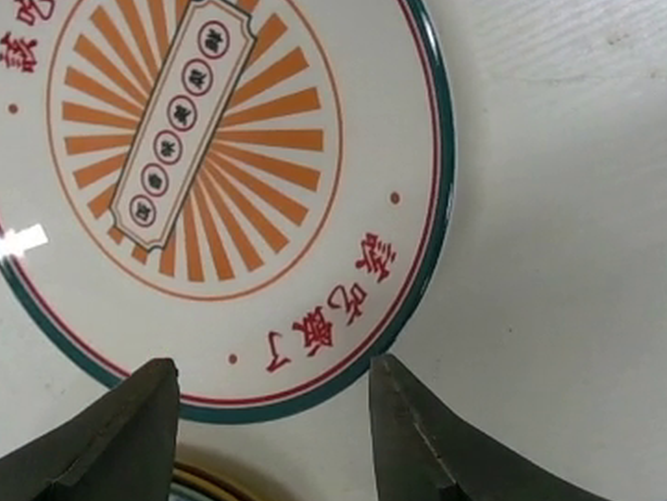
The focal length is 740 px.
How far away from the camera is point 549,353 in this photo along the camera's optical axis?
0.708ft

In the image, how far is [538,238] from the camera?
20.9 cm

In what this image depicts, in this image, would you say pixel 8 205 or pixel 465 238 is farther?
pixel 8 205

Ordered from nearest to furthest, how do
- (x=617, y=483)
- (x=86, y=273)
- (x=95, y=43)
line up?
(x=617, y=483) → (x=95, y=43) → (x=86, y=273)

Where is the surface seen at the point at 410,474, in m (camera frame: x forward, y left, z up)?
(0.095, -0.010, -0.029)

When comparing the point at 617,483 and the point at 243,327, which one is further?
the point at 243,327

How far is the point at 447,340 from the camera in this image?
226 millimetres

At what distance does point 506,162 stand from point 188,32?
10.3 centimetres

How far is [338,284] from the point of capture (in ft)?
0.73

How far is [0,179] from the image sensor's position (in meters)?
0.26

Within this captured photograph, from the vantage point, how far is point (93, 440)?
96 mm

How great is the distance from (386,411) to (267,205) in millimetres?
117

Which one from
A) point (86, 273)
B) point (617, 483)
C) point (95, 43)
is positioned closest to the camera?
point (617, 483)

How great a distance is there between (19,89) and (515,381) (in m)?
0.19

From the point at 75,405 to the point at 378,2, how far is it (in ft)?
0.67

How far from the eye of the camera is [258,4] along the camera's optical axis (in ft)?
0.70

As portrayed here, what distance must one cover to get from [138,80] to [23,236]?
0.08 metres

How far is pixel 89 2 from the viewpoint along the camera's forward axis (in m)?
0.23

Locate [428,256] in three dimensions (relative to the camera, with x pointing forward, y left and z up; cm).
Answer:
(20.7, -2.6, -0.2)

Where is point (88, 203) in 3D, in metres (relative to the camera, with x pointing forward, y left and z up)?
(0.257, 0.087, 0.017)

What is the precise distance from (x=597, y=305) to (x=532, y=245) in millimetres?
24

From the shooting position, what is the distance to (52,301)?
26.7cm

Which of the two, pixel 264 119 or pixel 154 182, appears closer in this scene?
pixel 264 119
